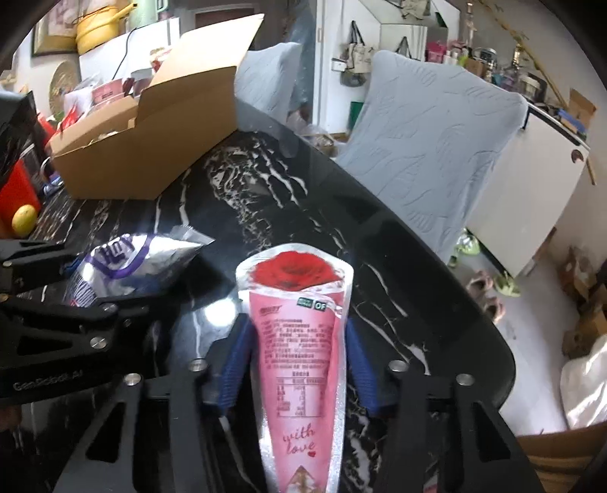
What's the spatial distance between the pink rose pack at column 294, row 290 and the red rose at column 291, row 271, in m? 0.014 meters
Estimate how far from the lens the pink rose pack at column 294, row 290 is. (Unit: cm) 12.6 centimeters
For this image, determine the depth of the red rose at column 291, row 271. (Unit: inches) 5.3 inches
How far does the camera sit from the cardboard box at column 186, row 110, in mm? 214 millimeters
